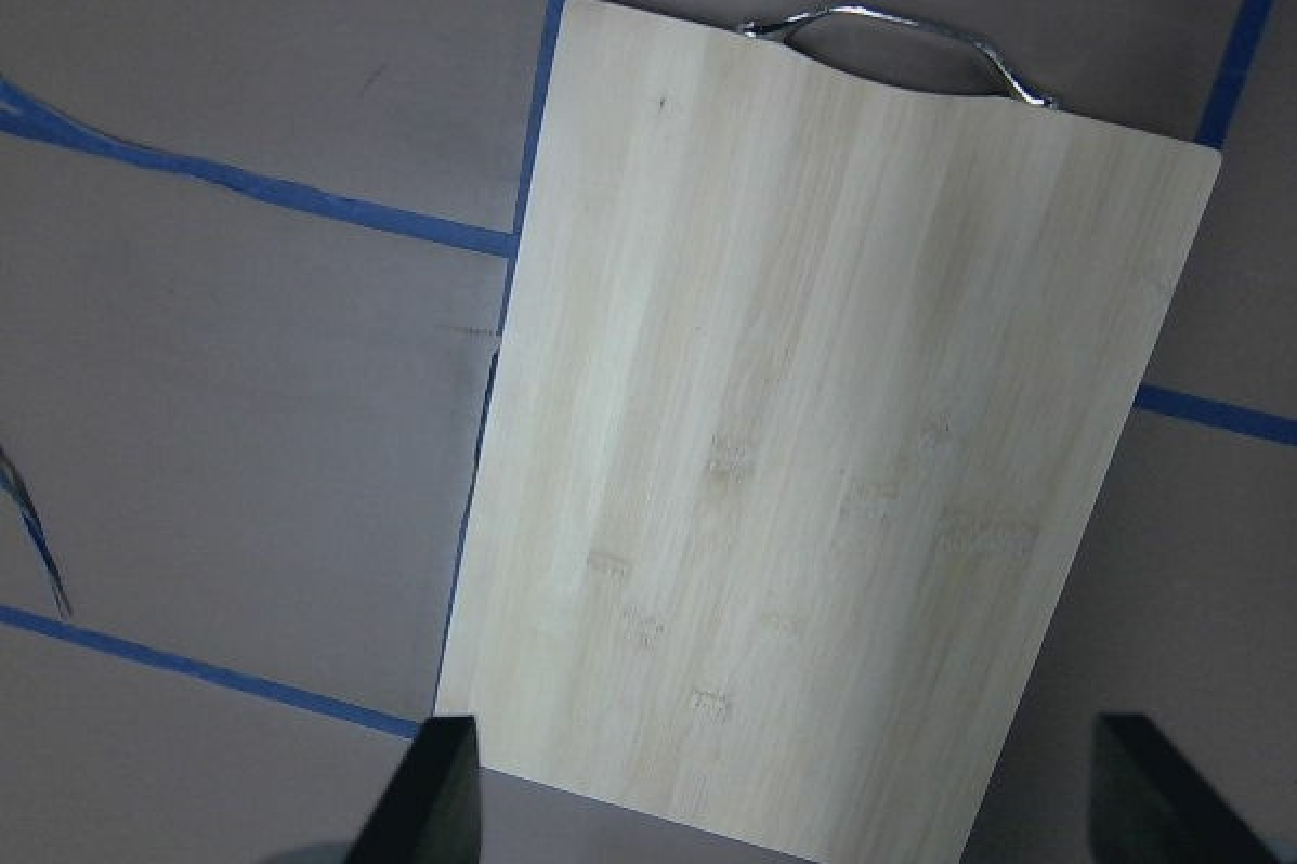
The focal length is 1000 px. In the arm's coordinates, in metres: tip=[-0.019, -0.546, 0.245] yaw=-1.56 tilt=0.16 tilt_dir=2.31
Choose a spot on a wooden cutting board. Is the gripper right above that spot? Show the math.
Wooden cutting board: pixel (830, 334)
Where the gripper would land: (808, 394)
Offset right in the picture ≈ 0.008 m
Offset up in the picture ≈ 0.024 m
Picture right, in the arm's axes = (cos(yaw), sin(yaw)) = (cos(-1.56), sin(-1.56)) = (0.011, -1.000)
Picture up, in the arm's axes = (-sin(yaw), cos(yaw)) = (1.000, 0.011)
Move = offset right × picture right + offset up × picture up = 0.008 × (0.011, -1.000) + 0.024 × (1.000, 0.011) = (0.024, -0.008) m
Target = tip + move = (-0.019, -0.546) + (0.024, -0.008) = (0.005, -0.554) m
Distance to move = √(0.024² + (-0.008)²) = 0.025 m
Lined up (within 0.02 m)? 0.025 ≥ 0.02, so no
